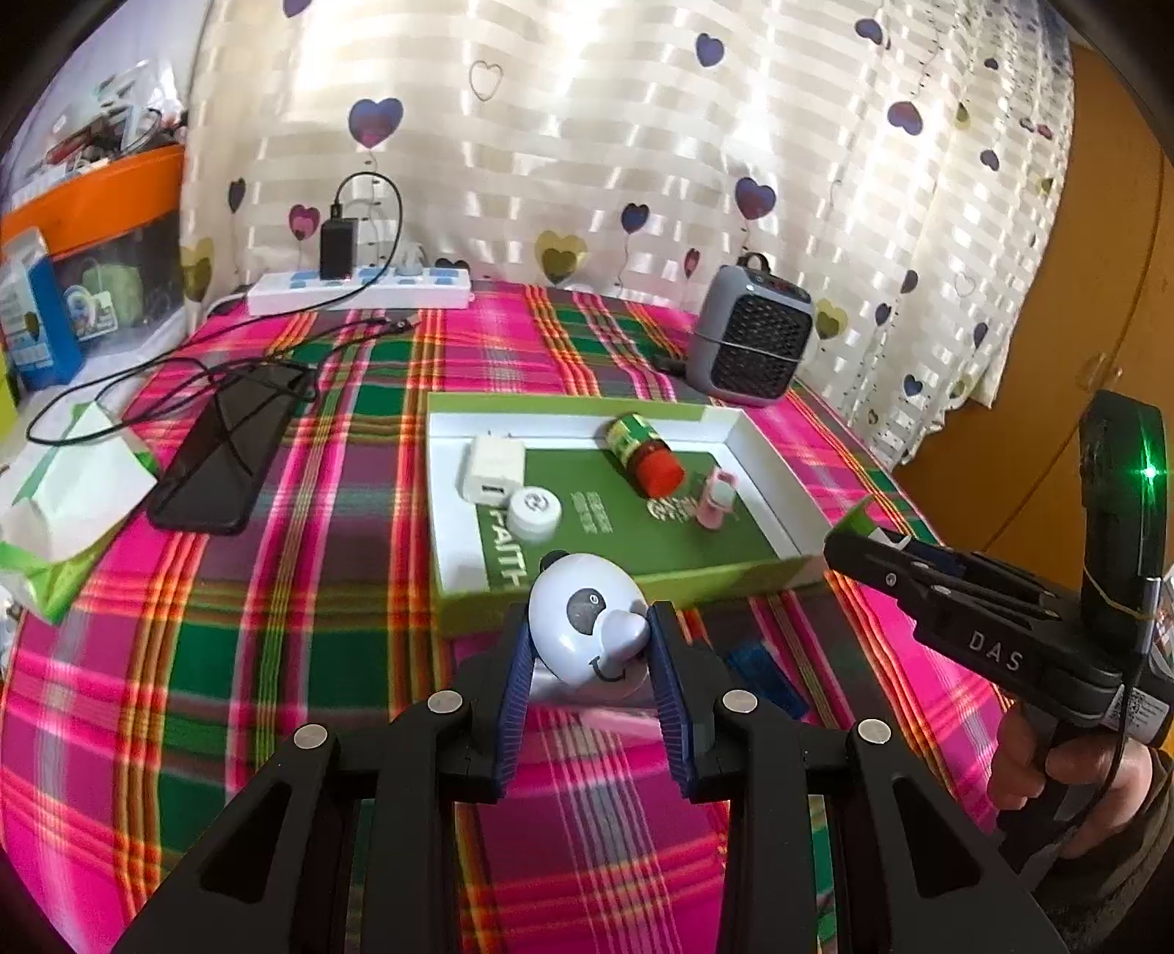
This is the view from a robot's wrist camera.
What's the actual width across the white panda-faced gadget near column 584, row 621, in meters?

0.029

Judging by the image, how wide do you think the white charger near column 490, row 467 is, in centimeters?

3.5

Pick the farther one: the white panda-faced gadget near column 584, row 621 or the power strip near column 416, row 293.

power strip

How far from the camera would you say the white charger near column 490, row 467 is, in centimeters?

24.3

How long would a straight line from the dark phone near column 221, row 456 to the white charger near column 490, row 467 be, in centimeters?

17.6

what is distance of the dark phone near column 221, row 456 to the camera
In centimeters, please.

21.2

